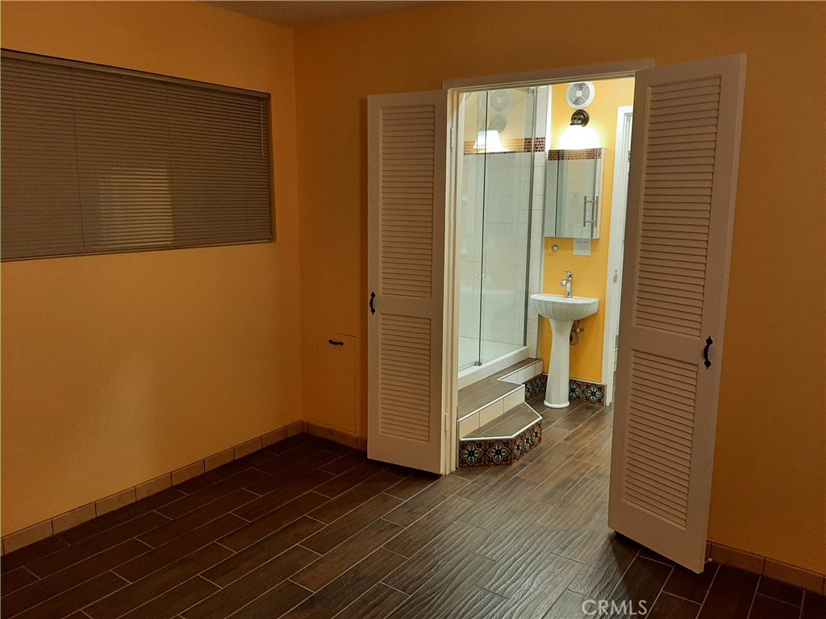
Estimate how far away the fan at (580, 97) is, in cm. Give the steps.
Opposite edges: (566, 95), (595, 95)
Physical size ~ 20.6 cm
Size in pixels = 595 - 566 = 29 px
Focal length ~ 620 px
Depth = focal length * physical size / size in pixels = 620 * 20.6 / 29 = 440.4 cm
